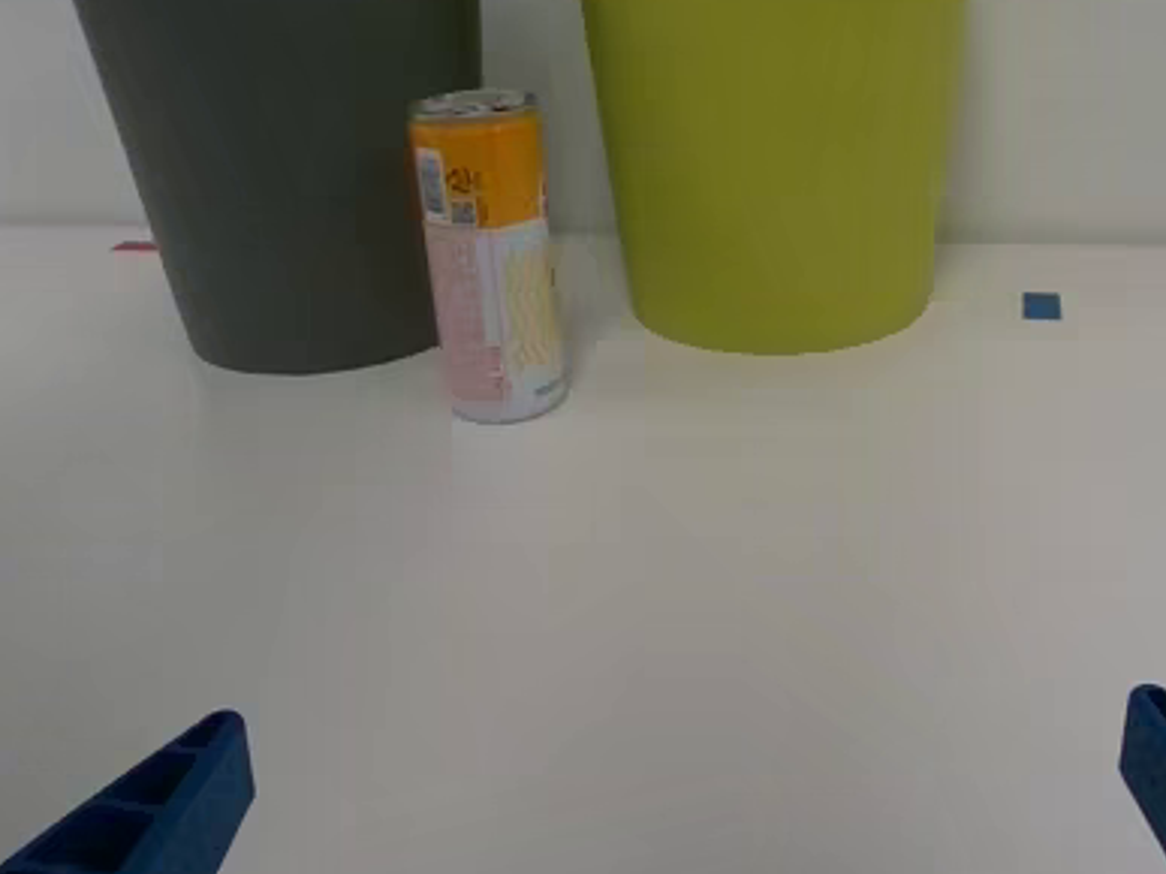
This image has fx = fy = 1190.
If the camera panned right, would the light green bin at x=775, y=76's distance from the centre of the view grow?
No
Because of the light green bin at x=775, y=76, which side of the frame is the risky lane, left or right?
Right
